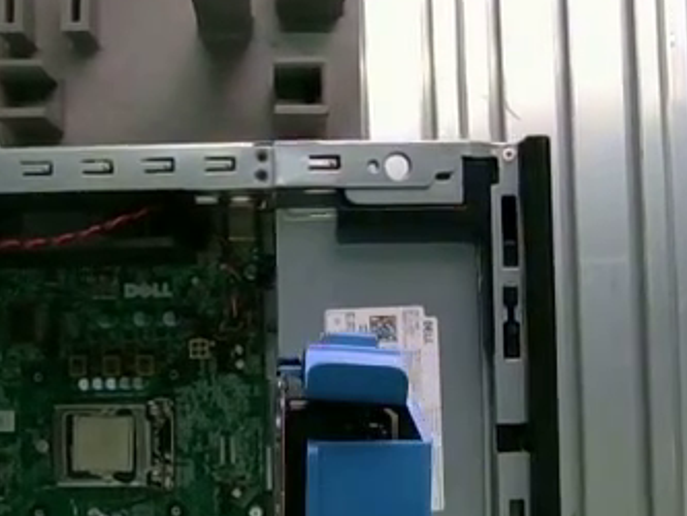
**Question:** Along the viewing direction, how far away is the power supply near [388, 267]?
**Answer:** approximately 0.312 m

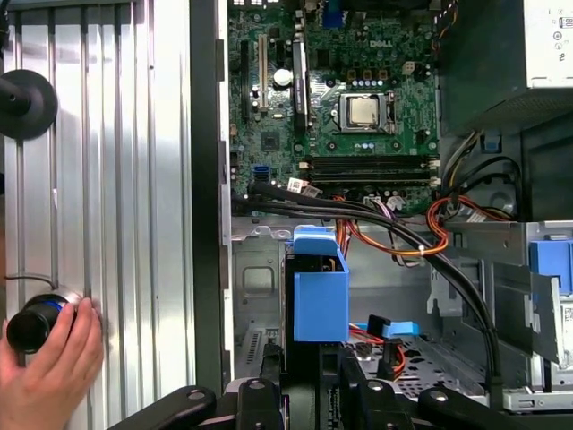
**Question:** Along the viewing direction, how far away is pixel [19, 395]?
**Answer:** approximately 0.349 m

